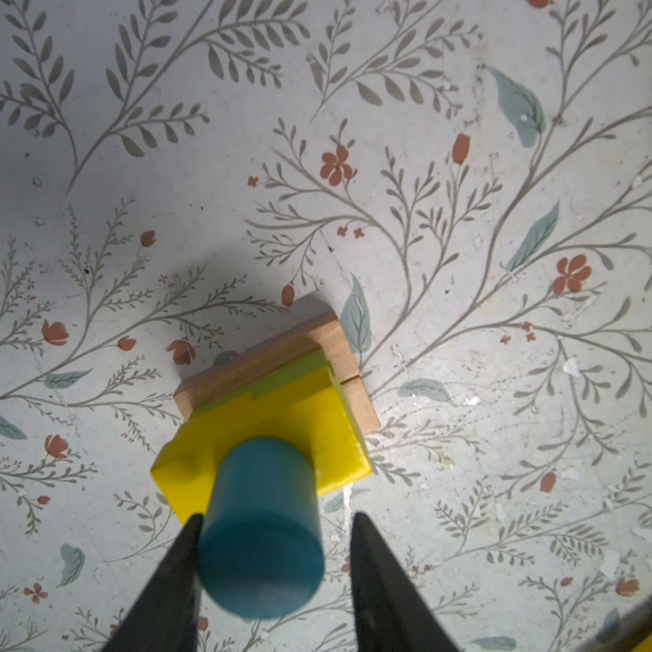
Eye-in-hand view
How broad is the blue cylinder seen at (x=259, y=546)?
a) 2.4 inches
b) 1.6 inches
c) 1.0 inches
c
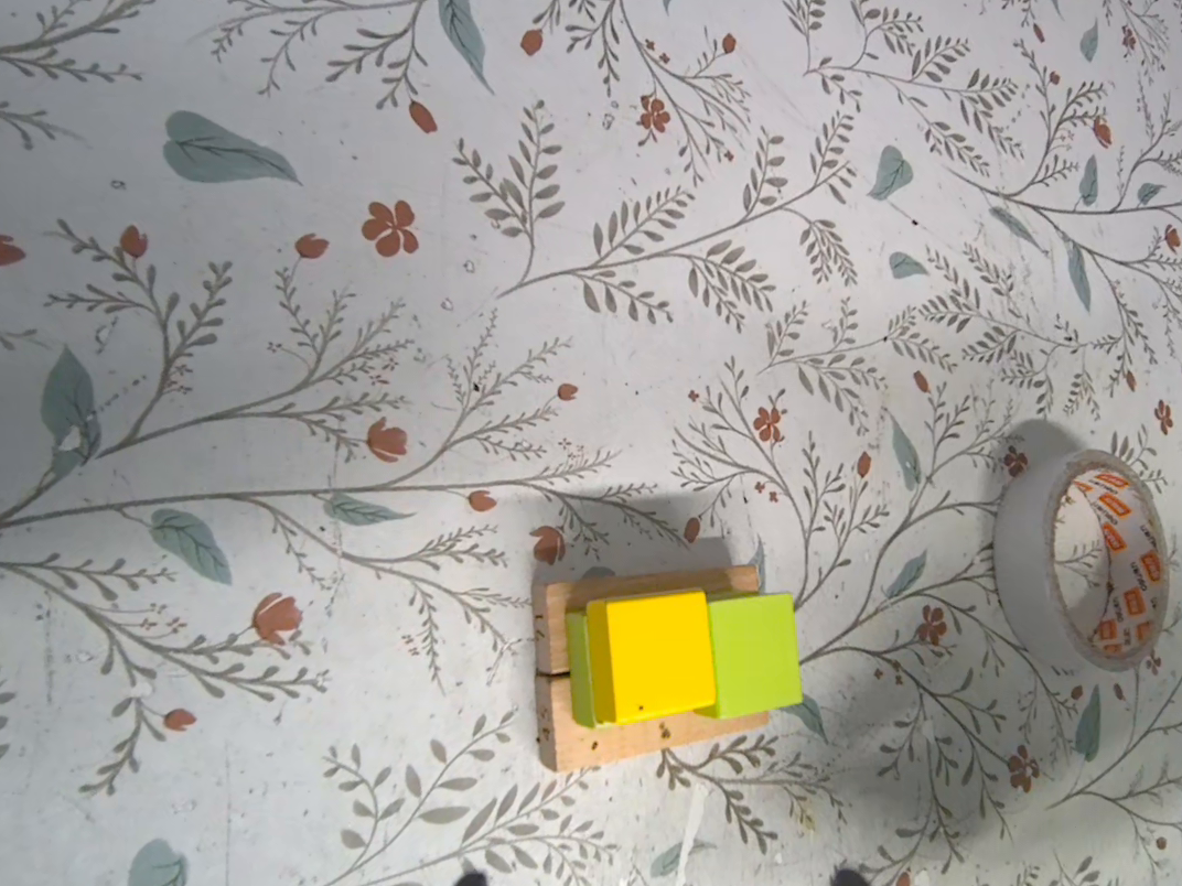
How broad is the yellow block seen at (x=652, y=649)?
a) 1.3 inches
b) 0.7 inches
a
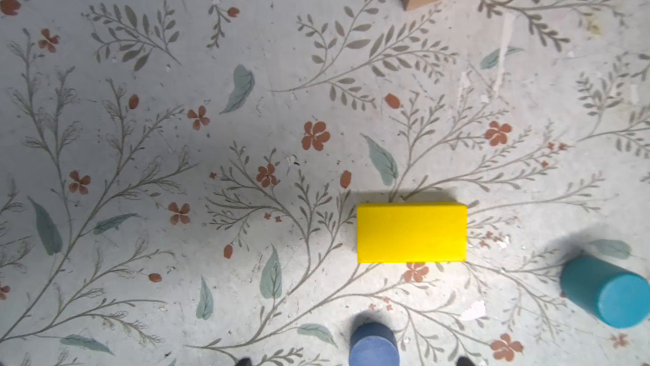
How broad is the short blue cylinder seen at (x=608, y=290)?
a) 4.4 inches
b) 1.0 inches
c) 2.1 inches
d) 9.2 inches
b
